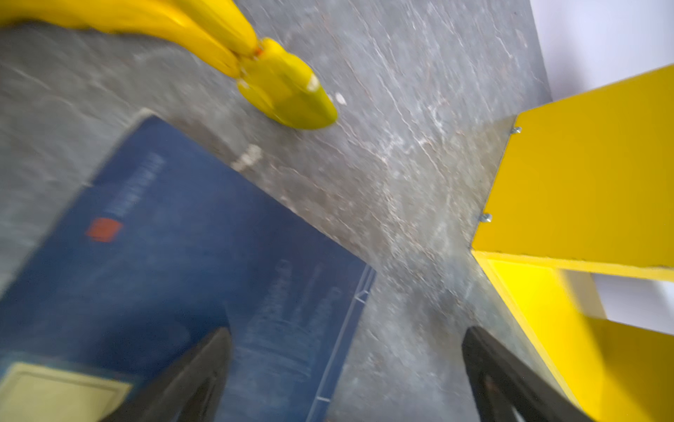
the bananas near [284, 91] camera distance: 0.10 metres.
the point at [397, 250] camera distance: 0.17 metres.
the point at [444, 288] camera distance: 0.20 metres.
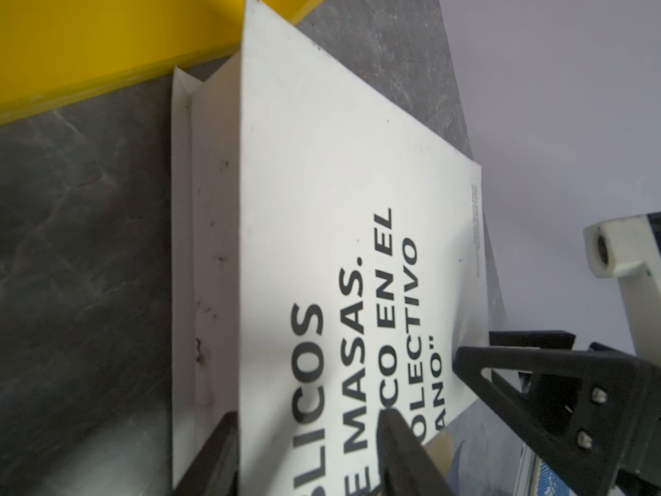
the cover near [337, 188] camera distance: 0.12 metres.
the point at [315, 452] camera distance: 0.11 metres.
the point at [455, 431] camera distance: 0.29 metres.
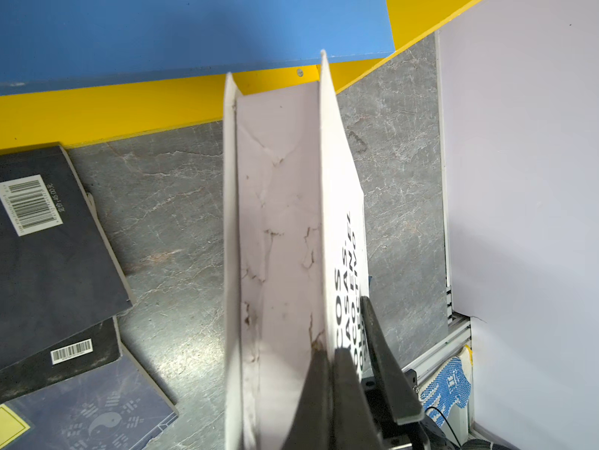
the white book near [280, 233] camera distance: 0.10 metres.
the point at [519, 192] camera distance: 0.45 metres.
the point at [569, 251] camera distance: 0.41 metres.
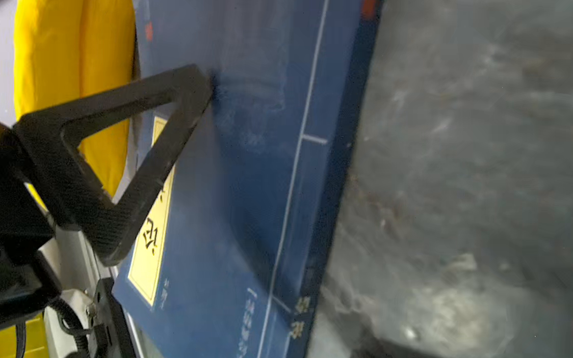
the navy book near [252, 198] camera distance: 0.12 metres.
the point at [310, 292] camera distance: 0.11 metres.
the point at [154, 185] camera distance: 0.13 metres.
